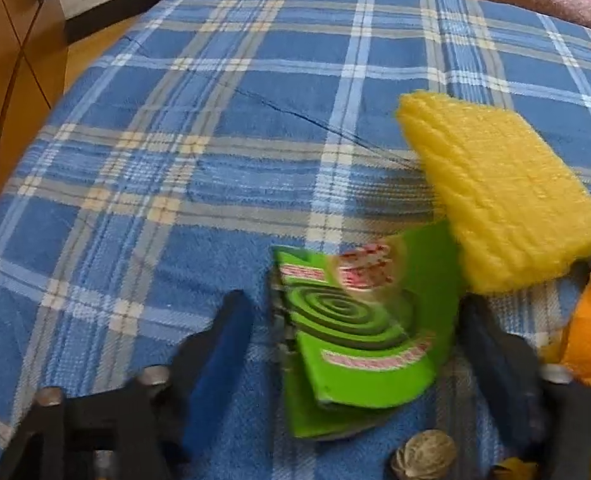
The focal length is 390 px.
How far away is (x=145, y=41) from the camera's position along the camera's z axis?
0.234 meters

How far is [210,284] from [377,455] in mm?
80

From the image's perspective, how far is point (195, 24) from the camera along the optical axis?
24.2 cm

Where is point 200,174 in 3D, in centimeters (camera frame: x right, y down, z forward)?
(-4.2, -2.8, 16.5)

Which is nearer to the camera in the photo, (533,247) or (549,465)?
(549,465)

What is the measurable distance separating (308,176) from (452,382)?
98 millimetres

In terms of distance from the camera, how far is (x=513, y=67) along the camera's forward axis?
196 mm

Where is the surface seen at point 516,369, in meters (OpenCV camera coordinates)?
(0.049, 0.031, 0.075)

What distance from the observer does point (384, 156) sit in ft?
0.533

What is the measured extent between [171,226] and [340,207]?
0.068m

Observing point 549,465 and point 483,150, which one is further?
point 483,150

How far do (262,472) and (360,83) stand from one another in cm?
18.2

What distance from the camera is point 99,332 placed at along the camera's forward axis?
0.426 ft

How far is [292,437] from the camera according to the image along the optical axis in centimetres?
10.8

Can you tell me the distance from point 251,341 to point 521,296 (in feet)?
0.313

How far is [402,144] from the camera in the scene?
0.544 feet

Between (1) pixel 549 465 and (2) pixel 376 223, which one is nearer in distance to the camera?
(1) pixel 549 465

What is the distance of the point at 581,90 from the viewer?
18.4cm

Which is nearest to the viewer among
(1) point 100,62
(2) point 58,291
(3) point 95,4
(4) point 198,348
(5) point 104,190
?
(4) point 198,348

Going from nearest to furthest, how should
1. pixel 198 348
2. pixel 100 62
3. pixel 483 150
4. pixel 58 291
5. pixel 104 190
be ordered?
1. pixel 198 348
2. pixel 483 150
3. pixel 58 291
4. pixel 104 190
5. pixel 100 62

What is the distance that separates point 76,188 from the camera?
0.549 feet

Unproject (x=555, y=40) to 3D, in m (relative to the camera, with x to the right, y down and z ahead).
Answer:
(0.193, -0.149, 0.217)

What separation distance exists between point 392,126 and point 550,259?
0.102 metres
